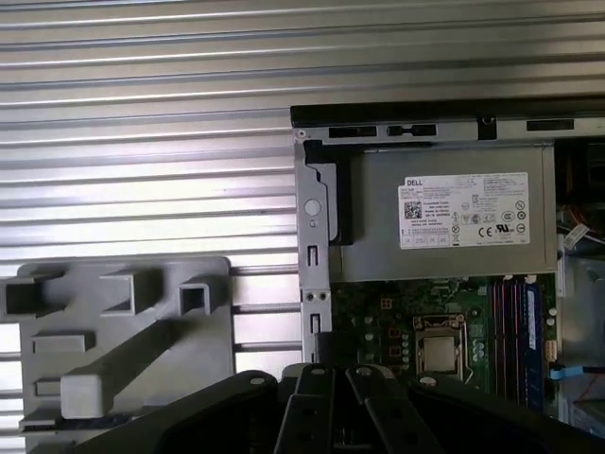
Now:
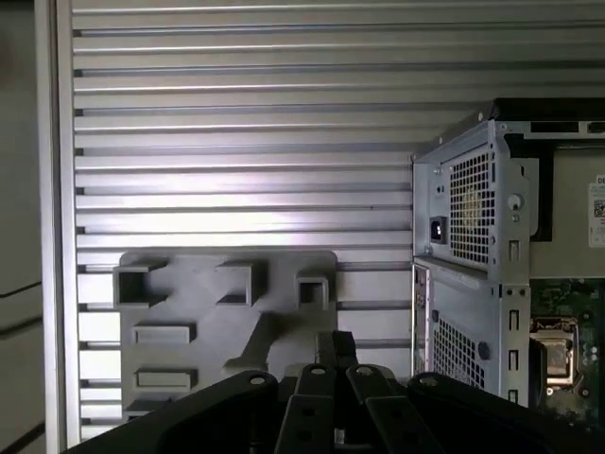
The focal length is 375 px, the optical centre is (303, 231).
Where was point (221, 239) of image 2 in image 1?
[117, 248]
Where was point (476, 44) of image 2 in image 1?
[358, 49]
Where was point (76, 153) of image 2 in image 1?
out of view
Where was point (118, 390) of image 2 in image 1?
[20, 400]
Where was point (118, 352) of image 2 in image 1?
[19, 362]
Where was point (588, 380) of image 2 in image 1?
[478, 376]
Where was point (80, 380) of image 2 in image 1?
out of view
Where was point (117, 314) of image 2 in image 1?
[16, 325]
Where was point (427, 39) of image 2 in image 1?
[309, 45]
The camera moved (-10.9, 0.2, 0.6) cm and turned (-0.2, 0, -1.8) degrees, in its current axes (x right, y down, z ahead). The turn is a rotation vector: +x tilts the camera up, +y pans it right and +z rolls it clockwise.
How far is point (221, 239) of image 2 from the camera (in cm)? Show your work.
Match in image 1: (117, 248)
Lens distortion: small
Without the rotation = (117, 248) rotated by (0.2, 0, 1.8) degrees = (117, 241)
Shift in x = 117 − 221 = -104 px
Pixels from centre = 117 − 303 = -186 px
Depth = (focal length × move right − pixels from centre × move ahead) ÷ shift = (375 × (-10.9) − (-186) × 0.6) ÷ (-104) = (-4087.5 − (-111.6)) ÷ (-104) = -3975.9 ÷ (-104) = 38.2 cm
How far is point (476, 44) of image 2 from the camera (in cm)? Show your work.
Match in image 1: (358, 49)
Lens distortion: small
Without the rotation = (358, 49) rotated by (0.2, 0, 1.8) degrees = (364, 49)
Shift in x = 364 − 476 = -112 px
Pixels from centre = 364 − 303 = 61 px
Depth = (focal length × move right − pixels from centre × move ahead) ÷ shift = (375 × (-10.9) − 61 × 0.6) ÷ (-112) = (-4087.5 − 36.6) ÷ (-112) = -4124.1 ÷ (-112) = 36.8 cm
